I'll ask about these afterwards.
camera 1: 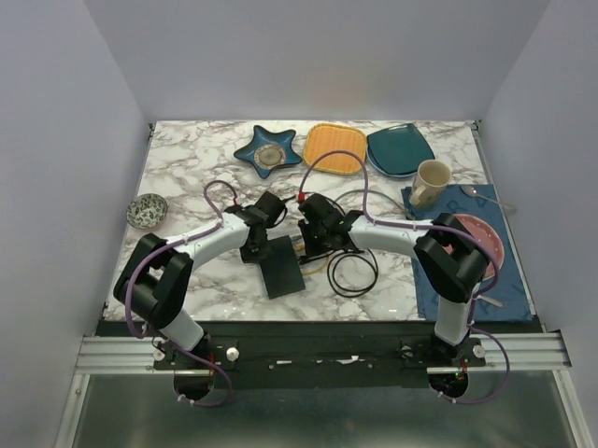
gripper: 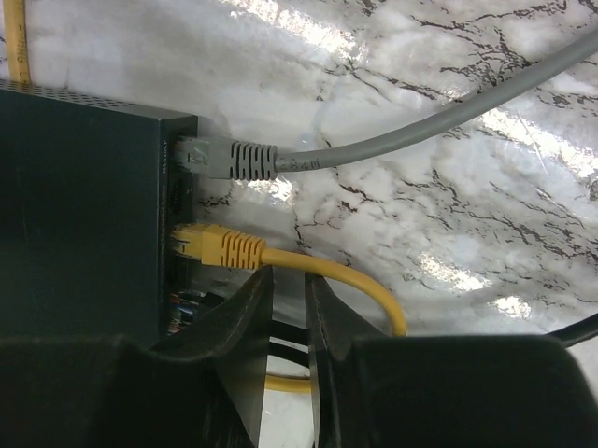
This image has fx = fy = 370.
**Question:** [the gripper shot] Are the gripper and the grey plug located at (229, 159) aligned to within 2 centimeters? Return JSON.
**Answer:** {"answer": false}

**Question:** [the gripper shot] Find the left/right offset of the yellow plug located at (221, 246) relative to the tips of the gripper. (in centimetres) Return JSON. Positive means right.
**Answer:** {"right_cm": -2.3}

